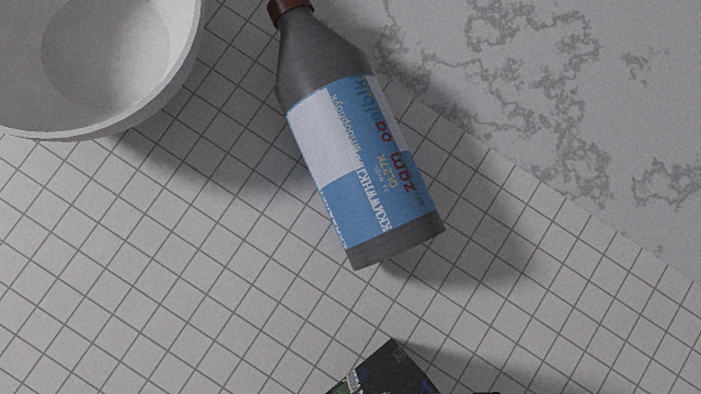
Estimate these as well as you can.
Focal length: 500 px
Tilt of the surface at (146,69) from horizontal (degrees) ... 0°
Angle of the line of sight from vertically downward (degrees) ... 8°
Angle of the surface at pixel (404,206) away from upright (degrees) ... 74°
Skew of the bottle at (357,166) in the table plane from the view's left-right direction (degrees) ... 66°
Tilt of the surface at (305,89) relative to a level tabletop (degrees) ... 31°
